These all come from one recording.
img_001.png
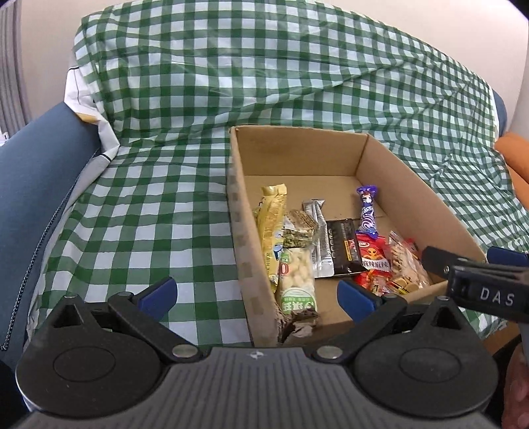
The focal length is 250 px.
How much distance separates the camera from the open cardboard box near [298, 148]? 44.7 centimetres
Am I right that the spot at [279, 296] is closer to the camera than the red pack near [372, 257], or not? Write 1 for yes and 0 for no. 1
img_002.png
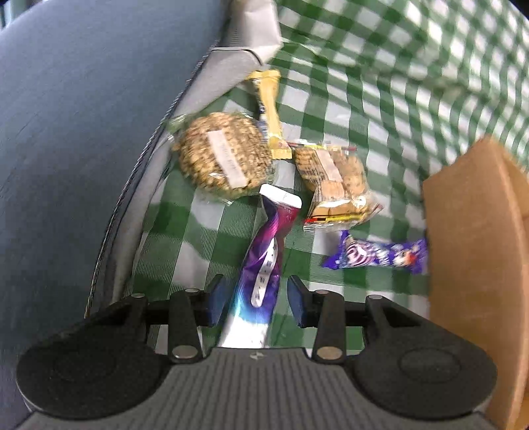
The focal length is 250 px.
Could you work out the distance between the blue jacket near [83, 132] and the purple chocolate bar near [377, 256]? 24.6 centimetres
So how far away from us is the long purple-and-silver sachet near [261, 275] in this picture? 16.3 centimetres
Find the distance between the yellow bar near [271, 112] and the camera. 24.3 centimetres
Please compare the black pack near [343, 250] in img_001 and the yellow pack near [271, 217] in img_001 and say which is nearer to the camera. the yellow pack
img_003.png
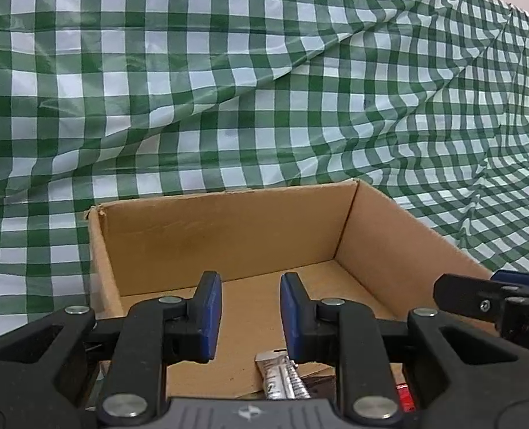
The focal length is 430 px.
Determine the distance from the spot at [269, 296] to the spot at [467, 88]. 74.9 centimetres
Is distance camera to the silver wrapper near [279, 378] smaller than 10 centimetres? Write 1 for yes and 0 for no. 0
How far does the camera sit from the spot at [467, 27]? 85.7 centimetres
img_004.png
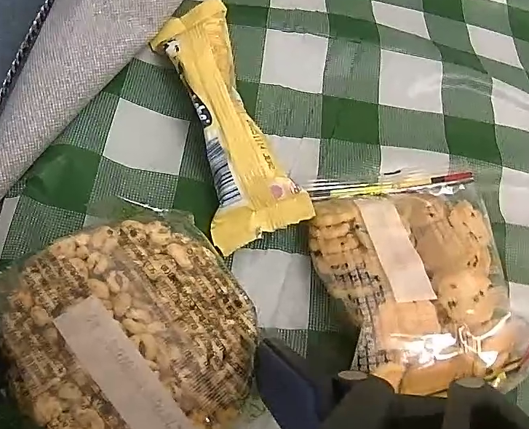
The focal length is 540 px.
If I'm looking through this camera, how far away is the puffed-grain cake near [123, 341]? 13.7 centimetres
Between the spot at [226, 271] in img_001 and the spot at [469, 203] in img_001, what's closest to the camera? the spot at [226, 271] in img_001
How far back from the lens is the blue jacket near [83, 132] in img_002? 10.2 centimetres
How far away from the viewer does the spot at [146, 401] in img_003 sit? 6.2 centimetres
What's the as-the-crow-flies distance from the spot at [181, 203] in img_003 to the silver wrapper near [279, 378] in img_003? 16.6 centimetres
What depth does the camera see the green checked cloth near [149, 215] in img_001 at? 40.5 centimetres
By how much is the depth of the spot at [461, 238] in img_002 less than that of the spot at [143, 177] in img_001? 28.0 centimetres
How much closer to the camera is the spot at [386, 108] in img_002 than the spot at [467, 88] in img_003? 54.3 centimetres
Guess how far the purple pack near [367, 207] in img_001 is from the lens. 38.8 centimetres
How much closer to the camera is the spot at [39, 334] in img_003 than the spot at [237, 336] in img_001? 19.1 centimetres
